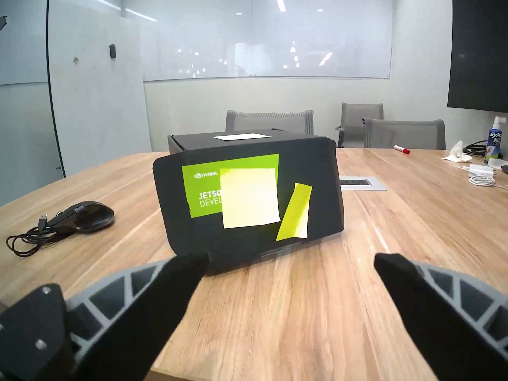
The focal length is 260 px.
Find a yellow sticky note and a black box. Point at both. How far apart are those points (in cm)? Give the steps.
Yellow sticky note: pixel (248, 189), depth ≈ 33.8 cm
Black box: pixel (307, 158), depth ≈ 38.1 cm
Difference in the image plane ≈ 9.2 cm
Depth difference = 38.1 − 33.8 = 4.3 cm
Straight-line distance = √(difference in the image plane² + depth difference²) = √(9.2² + 4.3²) = 10.2 cm
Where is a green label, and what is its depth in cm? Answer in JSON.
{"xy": [200, 178], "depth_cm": 31.4}
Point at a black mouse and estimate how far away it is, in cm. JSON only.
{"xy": [87, 217], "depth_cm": 42.5}
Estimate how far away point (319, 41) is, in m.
2.635
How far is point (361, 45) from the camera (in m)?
2.620
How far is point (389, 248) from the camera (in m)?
0.389
